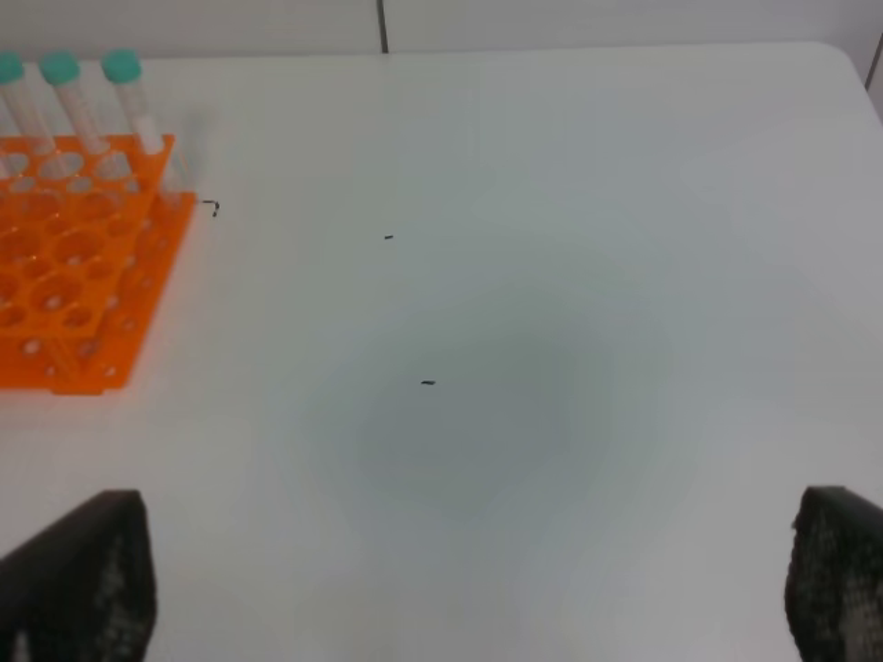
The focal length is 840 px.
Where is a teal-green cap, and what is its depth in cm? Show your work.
Position in the image: (120, 65)
Edges: (104, 72), (138, 61)
Size in pixels = √((138 − 104)² + (72 − 61)²) = 36 px
Physical size ≈ 2.1 cm
Distance = focal length × physical size ÷ size in pixels = 840 × 2.1 ÷ 36 = 49.0 cm
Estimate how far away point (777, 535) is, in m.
0.402
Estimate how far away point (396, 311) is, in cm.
50.8
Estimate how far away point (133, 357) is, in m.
0.480
